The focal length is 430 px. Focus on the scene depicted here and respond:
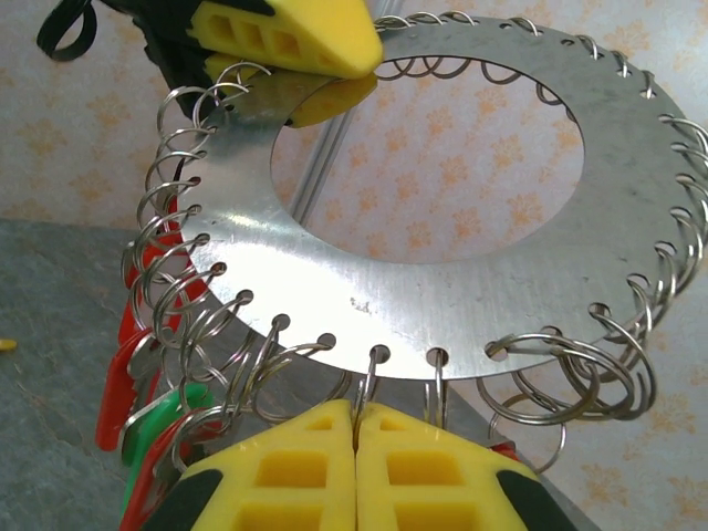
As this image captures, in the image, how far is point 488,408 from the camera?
0.639m

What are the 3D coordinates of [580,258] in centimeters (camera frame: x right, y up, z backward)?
(4.8, 0.1, -9.4)

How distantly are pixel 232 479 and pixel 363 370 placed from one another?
0.107 feet

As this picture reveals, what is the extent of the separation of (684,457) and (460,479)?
0.591 meters

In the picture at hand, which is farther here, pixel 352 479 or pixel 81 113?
pixel 81 113

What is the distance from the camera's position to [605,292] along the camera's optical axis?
0.291 feet

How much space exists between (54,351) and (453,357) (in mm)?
454

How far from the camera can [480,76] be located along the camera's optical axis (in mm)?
698

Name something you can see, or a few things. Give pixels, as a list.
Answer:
- keys (122, 387)

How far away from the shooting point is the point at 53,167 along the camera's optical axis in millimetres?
627

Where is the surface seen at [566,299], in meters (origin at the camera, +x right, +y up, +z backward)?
(0.043, -0.008, -0.089)

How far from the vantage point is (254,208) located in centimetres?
11.4

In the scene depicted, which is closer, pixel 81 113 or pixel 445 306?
pixel 445 306

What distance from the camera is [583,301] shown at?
0.289 feet

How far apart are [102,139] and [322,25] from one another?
645 mm

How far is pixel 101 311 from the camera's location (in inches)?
19.12

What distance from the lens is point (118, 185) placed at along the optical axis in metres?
0.698

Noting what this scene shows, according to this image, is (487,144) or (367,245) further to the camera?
(367,245)
